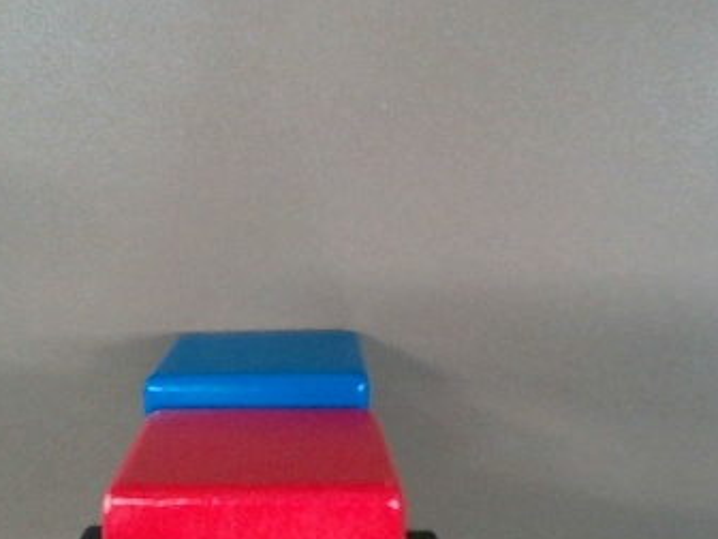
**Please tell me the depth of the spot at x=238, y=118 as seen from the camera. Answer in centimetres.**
Maybe 21.9 cm.

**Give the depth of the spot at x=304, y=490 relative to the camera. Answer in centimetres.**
It's roughly 13.8 cm from the lens.

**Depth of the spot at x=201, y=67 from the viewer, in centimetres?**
About 21.6 cm.

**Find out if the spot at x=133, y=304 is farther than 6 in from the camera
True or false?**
True

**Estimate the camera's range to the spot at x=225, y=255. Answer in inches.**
Depth: 8.8 in.

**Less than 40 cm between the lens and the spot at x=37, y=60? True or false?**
True

